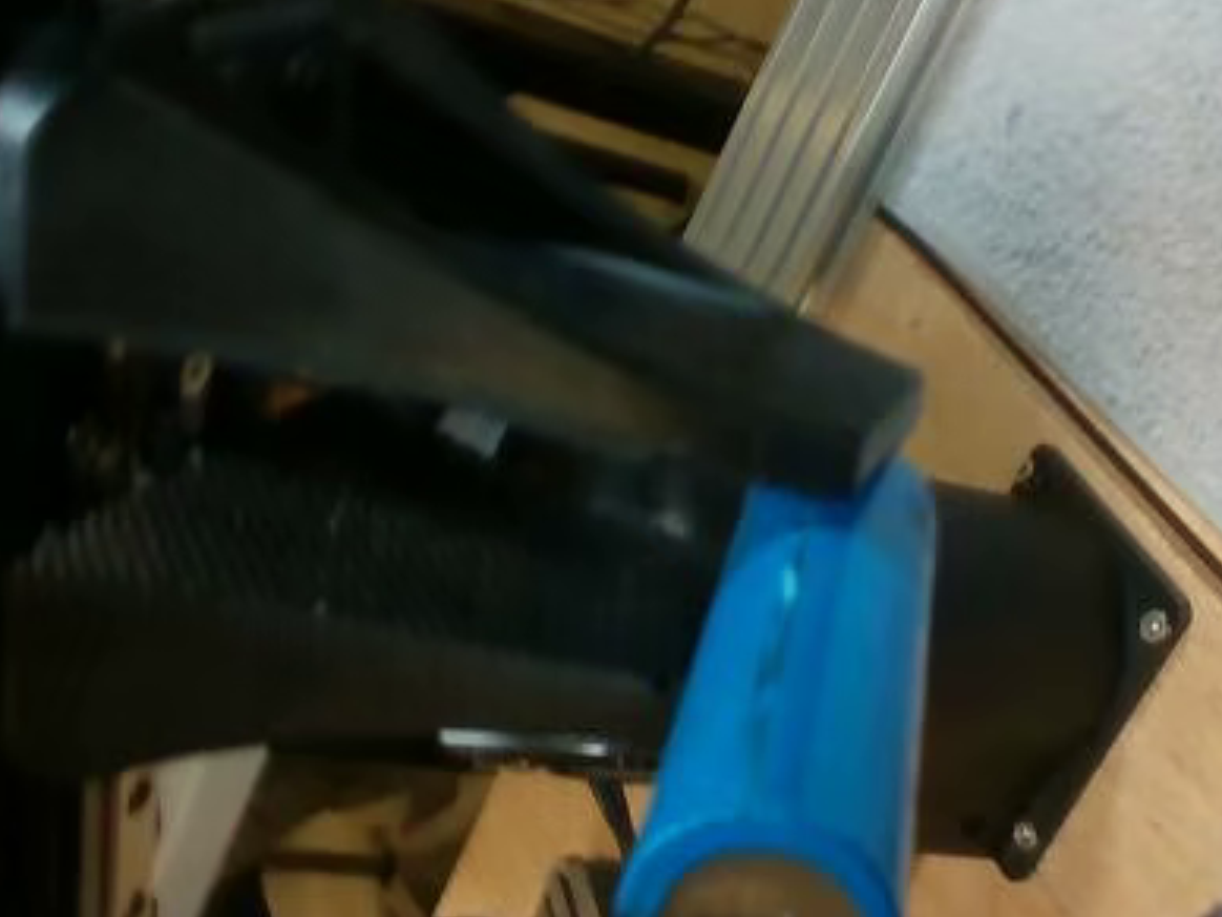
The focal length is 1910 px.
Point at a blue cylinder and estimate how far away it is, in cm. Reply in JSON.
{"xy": [766, 877], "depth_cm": 11.6}
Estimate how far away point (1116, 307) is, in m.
0.520
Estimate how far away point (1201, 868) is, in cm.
46.0
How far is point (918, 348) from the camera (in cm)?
60.0
